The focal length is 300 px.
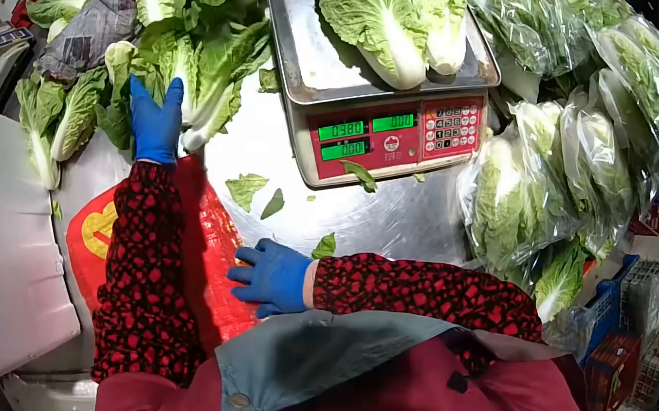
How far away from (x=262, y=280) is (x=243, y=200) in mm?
135

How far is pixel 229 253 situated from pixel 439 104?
399 mm

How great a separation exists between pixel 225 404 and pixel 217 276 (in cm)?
28.9

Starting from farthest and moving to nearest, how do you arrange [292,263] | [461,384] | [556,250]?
[556,250], [292,263], [461,384]

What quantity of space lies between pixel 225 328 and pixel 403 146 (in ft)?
1.328

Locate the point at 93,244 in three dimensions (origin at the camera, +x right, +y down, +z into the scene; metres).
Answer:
(-0.418, 0.073, 0.406)

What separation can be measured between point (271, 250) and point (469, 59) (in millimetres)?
422

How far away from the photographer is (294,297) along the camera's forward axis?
372 mm

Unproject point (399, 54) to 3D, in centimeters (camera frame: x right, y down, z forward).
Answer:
(8.6, -18.1, 32.0)

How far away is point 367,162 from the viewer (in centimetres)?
44.8

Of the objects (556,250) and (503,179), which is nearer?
(503,179)

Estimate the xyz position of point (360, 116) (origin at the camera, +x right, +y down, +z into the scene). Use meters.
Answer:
(0.044, -0.123, 0.399)

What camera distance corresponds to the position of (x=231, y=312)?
1.453 feet

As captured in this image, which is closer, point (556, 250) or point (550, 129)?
point (550, 129)

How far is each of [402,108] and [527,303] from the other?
0.302m

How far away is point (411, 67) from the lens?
0.323m

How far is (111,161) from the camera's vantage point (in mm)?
438

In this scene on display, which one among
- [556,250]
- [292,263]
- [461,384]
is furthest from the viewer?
[556,250]

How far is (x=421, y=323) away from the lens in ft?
0.764

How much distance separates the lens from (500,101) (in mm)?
497

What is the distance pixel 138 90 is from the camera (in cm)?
31.3

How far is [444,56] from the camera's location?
343 millimetres
